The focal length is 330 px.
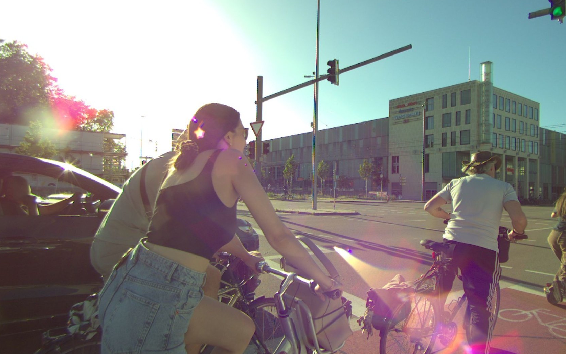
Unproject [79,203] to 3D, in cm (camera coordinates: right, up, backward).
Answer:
(-256, -32, -408)

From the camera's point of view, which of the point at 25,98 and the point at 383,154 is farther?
the point at 383,154

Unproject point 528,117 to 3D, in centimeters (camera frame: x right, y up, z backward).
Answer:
(5259, 1219, -7379)

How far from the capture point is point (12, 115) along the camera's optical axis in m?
43.7

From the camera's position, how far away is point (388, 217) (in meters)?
15.4

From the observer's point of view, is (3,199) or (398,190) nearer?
(3,199)

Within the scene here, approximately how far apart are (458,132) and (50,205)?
68.9 metres

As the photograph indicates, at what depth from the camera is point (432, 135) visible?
66.5 m

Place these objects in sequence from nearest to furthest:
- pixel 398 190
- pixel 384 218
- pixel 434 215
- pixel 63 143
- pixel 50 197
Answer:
pixel 434 215, pixel 50 197, pixel 384 218, pixel 63 143, pixel 398 190

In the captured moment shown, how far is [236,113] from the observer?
3.59 feet

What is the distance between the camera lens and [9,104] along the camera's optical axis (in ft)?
156

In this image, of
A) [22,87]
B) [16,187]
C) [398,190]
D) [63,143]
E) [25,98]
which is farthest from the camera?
[398,190]

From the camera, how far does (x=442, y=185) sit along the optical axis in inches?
116

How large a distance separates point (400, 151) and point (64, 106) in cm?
6259

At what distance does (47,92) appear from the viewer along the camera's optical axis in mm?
46741

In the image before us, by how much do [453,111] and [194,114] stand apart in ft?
233

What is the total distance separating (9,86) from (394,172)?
69.3 metres

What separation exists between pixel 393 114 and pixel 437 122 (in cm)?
981

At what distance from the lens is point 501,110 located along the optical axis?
66784 mm

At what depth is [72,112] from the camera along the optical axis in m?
59.4

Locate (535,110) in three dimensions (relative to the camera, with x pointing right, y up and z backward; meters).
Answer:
(55.22, 13.98, -75.60)

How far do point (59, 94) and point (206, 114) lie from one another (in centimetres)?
5888

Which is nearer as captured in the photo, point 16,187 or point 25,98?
point 16,187
